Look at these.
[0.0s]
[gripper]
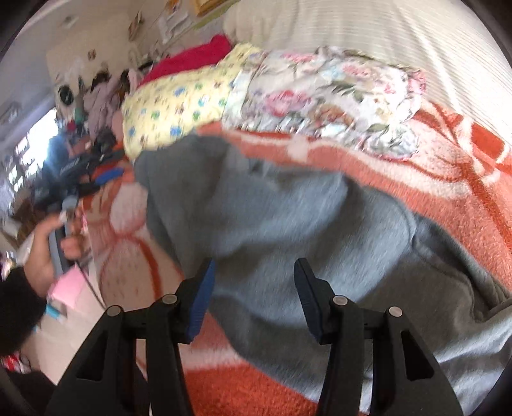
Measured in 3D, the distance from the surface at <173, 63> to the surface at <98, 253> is 68.6 cm.
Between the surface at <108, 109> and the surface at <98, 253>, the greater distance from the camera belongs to the surface at <108, 109>.
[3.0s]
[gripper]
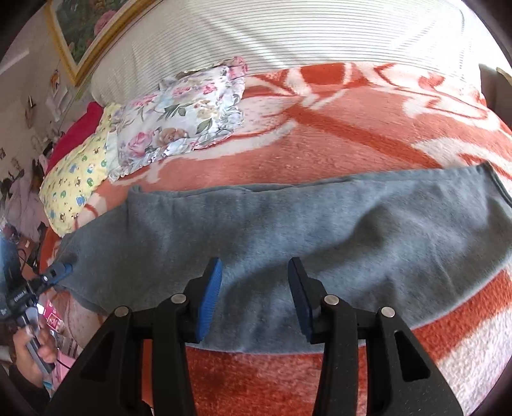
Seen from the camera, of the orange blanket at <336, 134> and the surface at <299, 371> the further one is the orange blanket at <336, 134>.
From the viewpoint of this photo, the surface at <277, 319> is 13.3 cm away.
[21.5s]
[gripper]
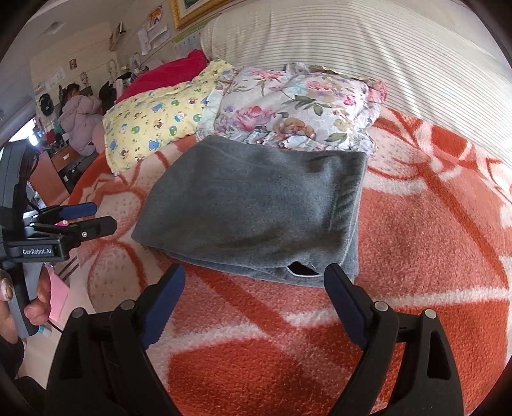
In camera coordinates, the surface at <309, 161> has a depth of 26.4 cm.
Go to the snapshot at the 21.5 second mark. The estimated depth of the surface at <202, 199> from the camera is 26.4 cm.
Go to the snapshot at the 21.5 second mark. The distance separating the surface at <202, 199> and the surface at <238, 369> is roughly 21.8 cm.
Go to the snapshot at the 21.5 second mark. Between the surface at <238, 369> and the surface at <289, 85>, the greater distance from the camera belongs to the surface at <289, 85>.
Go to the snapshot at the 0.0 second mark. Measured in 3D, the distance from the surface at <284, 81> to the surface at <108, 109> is 169.9 cm.
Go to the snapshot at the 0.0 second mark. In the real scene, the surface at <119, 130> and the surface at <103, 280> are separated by 60.3 cm, point to point.
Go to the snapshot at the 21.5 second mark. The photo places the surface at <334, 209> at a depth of 21.0 cm.
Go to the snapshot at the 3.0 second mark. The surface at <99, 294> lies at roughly 21.7 cm from the camera.
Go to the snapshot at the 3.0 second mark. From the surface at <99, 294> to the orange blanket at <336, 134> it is 44.4 cm.
